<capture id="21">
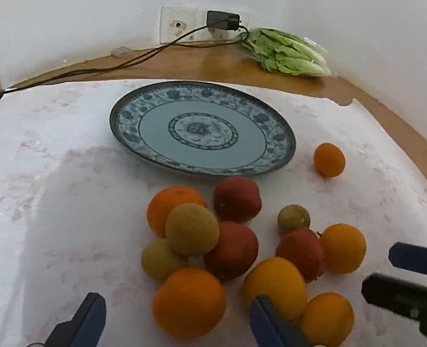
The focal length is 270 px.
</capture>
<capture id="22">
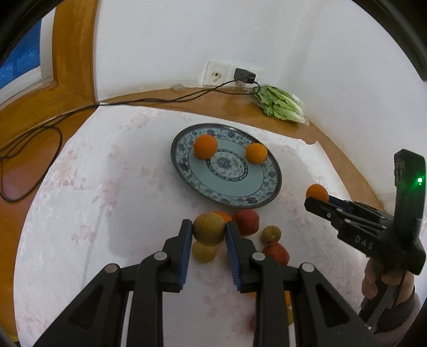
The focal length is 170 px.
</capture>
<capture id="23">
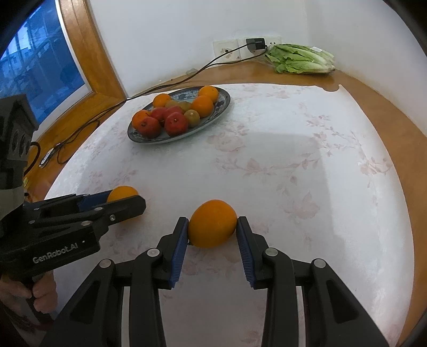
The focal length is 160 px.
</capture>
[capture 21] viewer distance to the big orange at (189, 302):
4 inches
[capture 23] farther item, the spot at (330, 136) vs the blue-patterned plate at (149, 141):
the blue-patterned plate at (149, 141)
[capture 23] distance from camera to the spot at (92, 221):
3 inches
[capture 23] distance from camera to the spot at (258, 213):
5 inches
